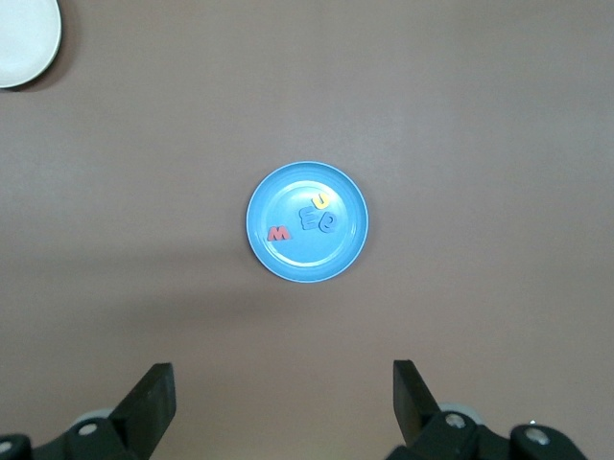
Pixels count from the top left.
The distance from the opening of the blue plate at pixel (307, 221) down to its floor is 1.6 centimetres.
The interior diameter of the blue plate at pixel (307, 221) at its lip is 18.3 centimetres.
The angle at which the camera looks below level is 84°.
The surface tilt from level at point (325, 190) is 2°.
